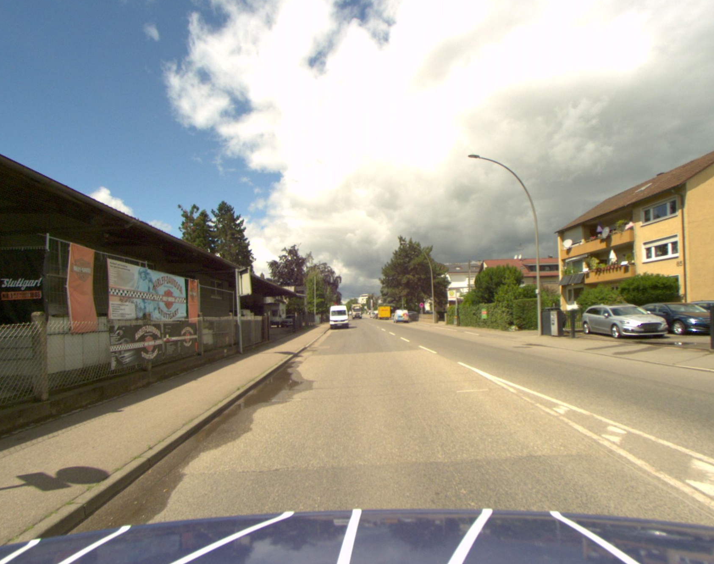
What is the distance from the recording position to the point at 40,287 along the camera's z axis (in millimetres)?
6846

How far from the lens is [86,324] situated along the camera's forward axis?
26.1 ft

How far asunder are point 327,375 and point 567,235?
36.9 meters

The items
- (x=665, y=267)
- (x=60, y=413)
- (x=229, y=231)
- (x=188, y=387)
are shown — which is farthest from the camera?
(x=229, y=231)

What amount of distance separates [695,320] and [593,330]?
3792mm

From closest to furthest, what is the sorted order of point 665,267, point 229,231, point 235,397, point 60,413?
point 60,413 → point 235,397 → point 665,267 → point 229,231

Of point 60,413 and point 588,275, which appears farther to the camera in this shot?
point 588,275

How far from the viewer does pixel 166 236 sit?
1285cm

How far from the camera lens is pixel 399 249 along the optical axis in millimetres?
56831

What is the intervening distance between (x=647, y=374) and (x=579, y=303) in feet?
87.2

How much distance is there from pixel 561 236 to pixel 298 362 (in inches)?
1385

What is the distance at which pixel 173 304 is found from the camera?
11941mm

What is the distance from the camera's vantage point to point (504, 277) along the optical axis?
28.0 meters

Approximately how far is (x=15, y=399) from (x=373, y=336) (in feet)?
68.9

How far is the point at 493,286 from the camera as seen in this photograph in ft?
92.8

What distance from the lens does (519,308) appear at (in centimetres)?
2495

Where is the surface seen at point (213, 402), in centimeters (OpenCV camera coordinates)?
(-271, 228, 706)

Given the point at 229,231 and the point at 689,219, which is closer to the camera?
the point at 689,219

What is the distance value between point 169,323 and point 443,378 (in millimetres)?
8188

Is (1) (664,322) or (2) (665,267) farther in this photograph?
(2) (665,267)

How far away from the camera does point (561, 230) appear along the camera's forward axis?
39.4m

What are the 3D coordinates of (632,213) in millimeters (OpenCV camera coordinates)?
(22570, -5484, 32259)

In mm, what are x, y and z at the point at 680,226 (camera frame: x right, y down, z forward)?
(21559, -3569, 26161)
